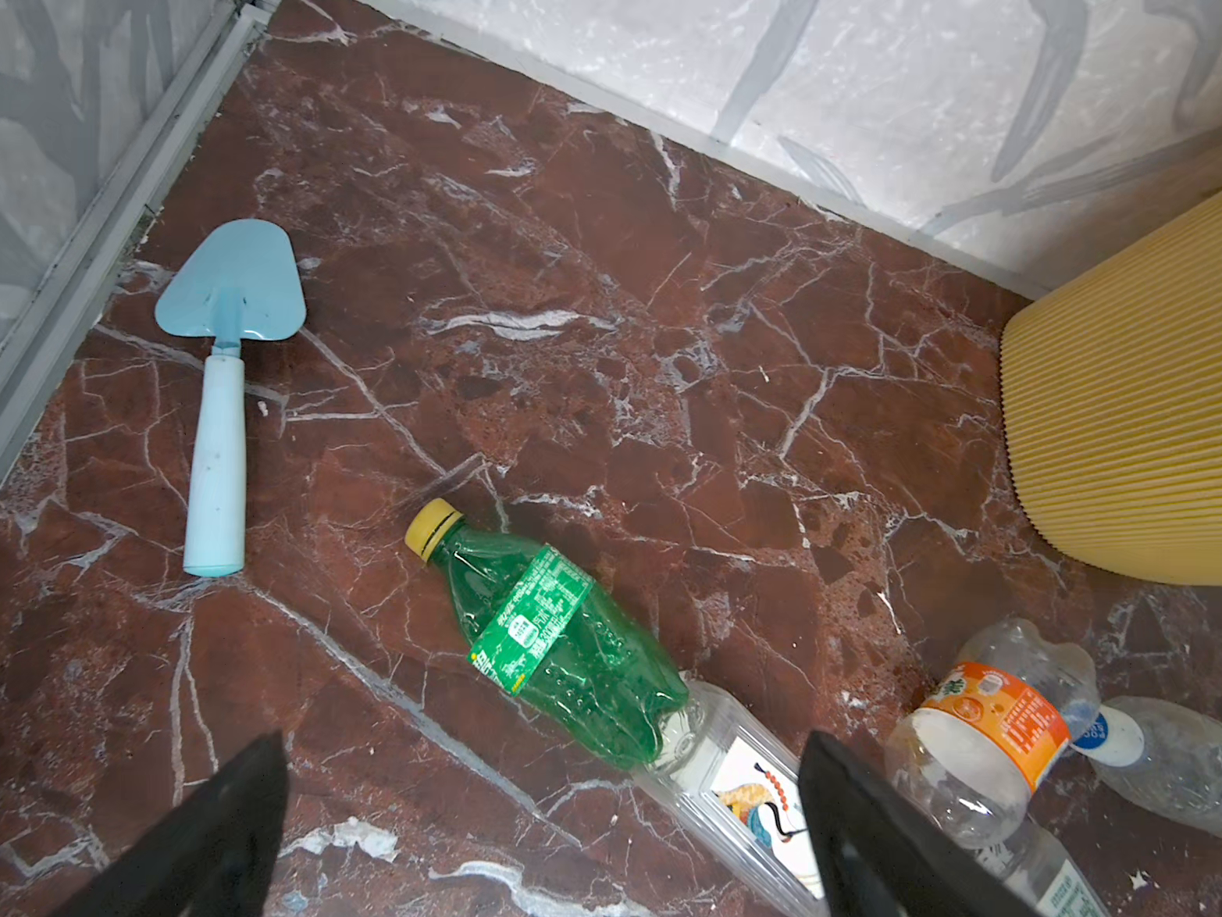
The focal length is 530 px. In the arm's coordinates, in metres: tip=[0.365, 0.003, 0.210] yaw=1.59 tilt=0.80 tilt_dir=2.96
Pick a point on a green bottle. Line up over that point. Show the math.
Green bottle: at (569, 655)
Going straight down, the gripper lands at: (462, 689)
Offset right in the picture ≈ 0.049 m
Offset up in the picture ≈ 0.016 m
Picture right, in the arm's axes = (cos(yaw), sin(yaw)) = (cos(1.59), sin(1.59)) = (-0.019, 1.000)
Picture up, in the arm's axes = (-sin(yaw), cos(yaw)) = (-1.000, -0.019)
Move = offset right × picture right + offset up × picture up = 0.049 × (-0.019, 1.000) + 0.016 × (-1.000, -0.019) = (-0.017, 0.049) m
New position = tip + move = (0.365, 0.003) + (-0.017, 0.049) = (0.348, 0.052) m
Length of the move = √((-0.017)² + 0.049²) = 0.052 m
Lined up already (within 0.02 m)? 0.052 ≥ 0.02, so no
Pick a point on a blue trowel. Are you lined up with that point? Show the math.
Blue trowel: at (230, 297)
Going straight down, the gripper lands at: (462, 689)
Offset right in the picture ≈ -0.131 m
Offset up in the picture ≈ 0.185 m
Picture right, in the arm's axes = (cos(yaw), sin(yaw)) = (cos(1.59), sin(1.59)) = (-0.019, 1.000)
Picture up, in the arm's axes = (-sin(yaw), cos(yaw)) = (-1.000, -0.019)
Move = offset right × picture right + offset up × picture up = -0.131 × (-0.019, 1.000) + 0.185 × (-1.000, -0.019) = (-0.183, -0.135) m
New position = tip + move = (0.365, 0.003) + (-0.183, -0.135) = (0.182, -0.132) m
Length of the move = √((-0.183)² + (-0.135)²) = 0.227 m
Lined up (within 0.02 m)? 0.227 ≥ 0.02, so no
